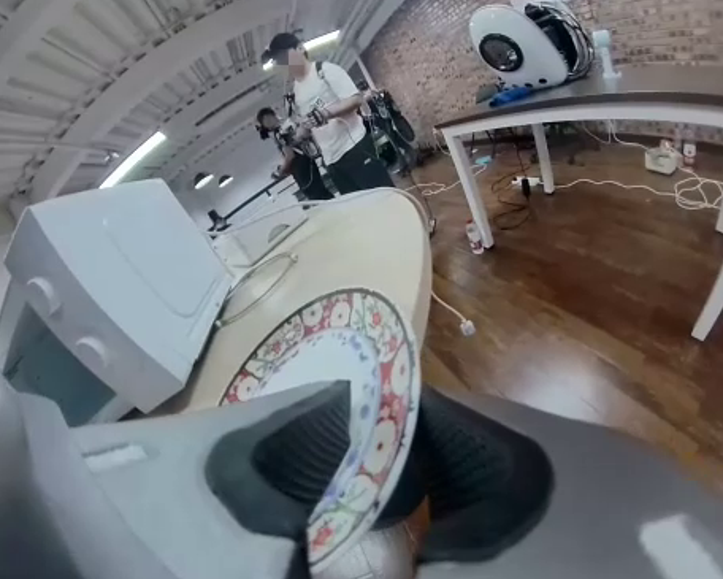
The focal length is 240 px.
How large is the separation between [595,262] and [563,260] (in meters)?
0.14

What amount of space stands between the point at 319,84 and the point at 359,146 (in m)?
0.46

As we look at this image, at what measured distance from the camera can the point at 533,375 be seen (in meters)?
0.67

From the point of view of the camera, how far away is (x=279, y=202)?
590 millimetres

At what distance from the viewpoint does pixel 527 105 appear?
1.588ft

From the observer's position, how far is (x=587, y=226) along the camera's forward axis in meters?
0.89

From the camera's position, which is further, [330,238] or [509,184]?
[509,184]

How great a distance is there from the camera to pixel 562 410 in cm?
54.0

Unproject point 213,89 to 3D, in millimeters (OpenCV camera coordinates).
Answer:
(-2554, -3238, 2883)

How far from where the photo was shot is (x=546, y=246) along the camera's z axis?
38.83 inches

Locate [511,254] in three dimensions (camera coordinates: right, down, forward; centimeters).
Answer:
(77.7, -17.3, 109.7)

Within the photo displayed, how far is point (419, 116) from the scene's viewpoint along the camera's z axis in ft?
11.01

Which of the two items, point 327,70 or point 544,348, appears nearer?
point 544,348

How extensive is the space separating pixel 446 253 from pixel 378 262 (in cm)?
129.2

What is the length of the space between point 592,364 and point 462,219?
50.46 inches

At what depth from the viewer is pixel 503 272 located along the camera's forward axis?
105.2 cm

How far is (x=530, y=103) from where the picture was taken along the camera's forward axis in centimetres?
47.3

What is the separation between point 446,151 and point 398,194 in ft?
12.26

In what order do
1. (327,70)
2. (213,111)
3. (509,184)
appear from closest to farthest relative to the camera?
1. (327,70)
2. (509,184)
3. (213,111)

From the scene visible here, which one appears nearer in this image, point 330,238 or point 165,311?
point 165,311

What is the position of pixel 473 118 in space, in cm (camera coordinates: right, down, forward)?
(40.4, -62.7, 69.4)

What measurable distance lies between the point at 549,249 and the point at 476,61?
2596 millimetres

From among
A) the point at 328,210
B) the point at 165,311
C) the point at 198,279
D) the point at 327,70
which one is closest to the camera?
the point at 165,311
